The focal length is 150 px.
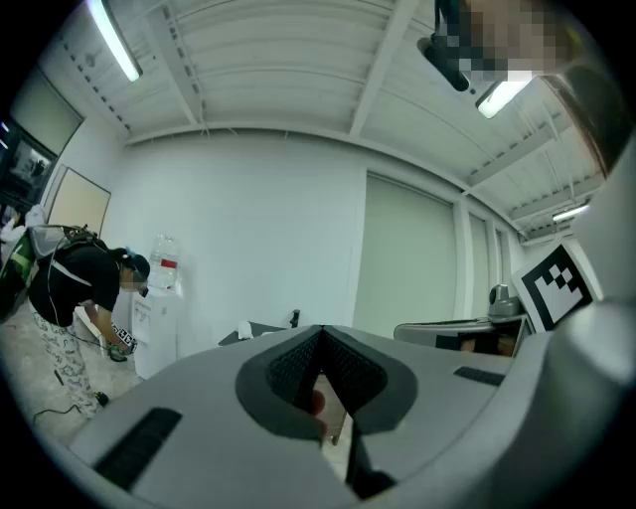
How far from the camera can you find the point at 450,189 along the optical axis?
5.598ft

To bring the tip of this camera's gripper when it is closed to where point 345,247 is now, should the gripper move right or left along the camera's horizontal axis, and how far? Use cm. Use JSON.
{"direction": "right", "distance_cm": 22.4}

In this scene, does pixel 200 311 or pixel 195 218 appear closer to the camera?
pixel 200 311

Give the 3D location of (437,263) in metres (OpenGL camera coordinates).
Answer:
(1.536, -0.140, -1.650)

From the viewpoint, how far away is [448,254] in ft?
5.60

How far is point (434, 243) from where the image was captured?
1.69 m

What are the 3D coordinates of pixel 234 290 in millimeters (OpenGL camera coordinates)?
(-711, -314, -1135)

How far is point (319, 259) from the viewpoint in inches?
49.96

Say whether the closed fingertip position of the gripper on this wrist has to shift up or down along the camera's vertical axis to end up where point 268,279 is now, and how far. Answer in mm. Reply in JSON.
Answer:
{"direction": "down", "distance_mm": 166}

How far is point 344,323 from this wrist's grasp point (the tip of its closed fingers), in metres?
1.24

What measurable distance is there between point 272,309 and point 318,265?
52.5cm

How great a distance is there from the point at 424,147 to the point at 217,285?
8.743 ft

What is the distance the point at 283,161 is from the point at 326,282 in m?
1.28

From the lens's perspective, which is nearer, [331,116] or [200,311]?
[200,311]

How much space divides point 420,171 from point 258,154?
2.04 meters

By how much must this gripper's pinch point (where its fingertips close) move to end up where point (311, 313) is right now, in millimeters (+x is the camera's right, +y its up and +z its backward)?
(-72, -446, -1076)

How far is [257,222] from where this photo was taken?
1255 mm

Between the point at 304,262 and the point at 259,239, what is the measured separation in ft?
1.43

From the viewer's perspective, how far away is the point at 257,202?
1.28 meters

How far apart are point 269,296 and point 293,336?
1182 millimetres

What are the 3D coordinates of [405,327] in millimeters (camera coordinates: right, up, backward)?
(87, -75, -129)

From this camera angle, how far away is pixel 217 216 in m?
1.22

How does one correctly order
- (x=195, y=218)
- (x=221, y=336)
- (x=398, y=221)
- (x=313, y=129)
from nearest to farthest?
(x=221, y=336), (x=195, y=218), (x=313, y=129), (x=398, y=221)

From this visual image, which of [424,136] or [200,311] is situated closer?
[200,311]

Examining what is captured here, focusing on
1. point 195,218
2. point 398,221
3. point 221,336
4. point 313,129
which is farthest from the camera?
point 398,221

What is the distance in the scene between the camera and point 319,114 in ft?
4.19

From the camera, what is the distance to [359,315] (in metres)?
1.39
